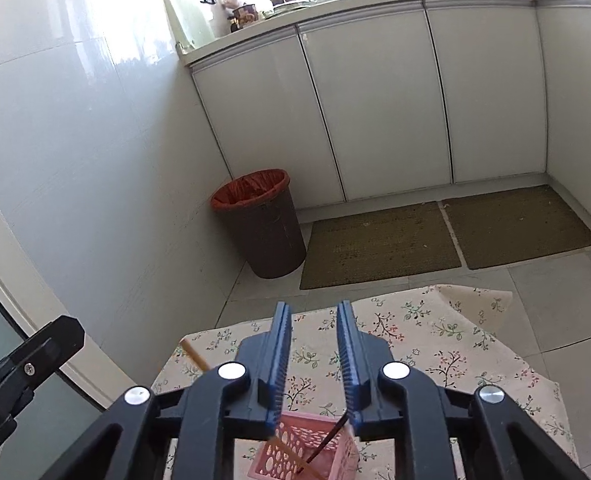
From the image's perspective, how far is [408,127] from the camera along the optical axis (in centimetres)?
91.9

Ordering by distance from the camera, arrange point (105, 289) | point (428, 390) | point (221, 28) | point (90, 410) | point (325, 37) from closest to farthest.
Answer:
point (428, 390) < point (90, 410) < point (105, 289) < point (325, 37) < point (221, 28)

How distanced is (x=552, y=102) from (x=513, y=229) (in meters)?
0.47

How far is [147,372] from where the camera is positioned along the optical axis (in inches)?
24.80

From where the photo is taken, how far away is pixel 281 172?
99.3cm

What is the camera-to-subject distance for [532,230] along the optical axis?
0.79m

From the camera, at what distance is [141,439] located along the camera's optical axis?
55mm

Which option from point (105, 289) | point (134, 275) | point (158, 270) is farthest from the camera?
point (158, 270)

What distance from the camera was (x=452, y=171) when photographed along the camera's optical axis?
3.205ft

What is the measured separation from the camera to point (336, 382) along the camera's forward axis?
375mm

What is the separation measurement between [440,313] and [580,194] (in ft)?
2.54

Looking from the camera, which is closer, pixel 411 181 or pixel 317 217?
pixel 411 181

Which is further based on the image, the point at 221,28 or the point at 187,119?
the point at 221,28

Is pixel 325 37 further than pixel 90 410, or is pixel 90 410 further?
pixel 325 37

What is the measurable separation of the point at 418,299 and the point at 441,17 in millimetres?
832

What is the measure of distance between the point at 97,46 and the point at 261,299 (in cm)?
87.6

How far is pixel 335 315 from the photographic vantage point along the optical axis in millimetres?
457

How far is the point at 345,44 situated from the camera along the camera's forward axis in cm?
80.0

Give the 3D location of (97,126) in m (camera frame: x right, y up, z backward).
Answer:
(-0.455, 0.254, -0.574)

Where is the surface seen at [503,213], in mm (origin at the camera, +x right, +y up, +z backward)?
(716, 91, -901)

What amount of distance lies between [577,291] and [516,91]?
2.140 ft

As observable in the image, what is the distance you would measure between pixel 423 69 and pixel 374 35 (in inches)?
7.15

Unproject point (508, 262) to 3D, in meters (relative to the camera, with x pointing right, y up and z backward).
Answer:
(0.603, -0.066, -0.738)
